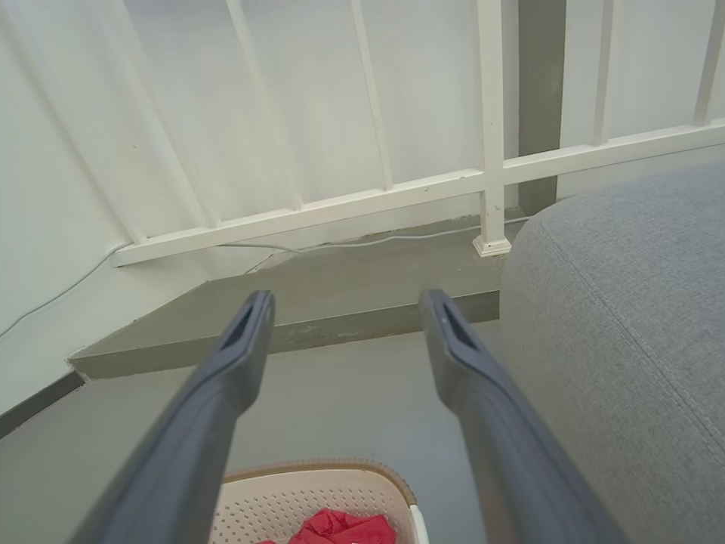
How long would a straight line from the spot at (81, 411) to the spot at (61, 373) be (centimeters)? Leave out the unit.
11.6
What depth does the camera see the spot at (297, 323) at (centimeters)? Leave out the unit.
74.1
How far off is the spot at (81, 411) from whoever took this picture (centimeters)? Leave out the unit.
74.9
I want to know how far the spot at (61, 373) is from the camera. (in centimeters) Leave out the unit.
79.0
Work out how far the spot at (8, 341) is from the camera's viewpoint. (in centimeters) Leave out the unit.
69.7
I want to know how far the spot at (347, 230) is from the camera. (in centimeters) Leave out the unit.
99.9
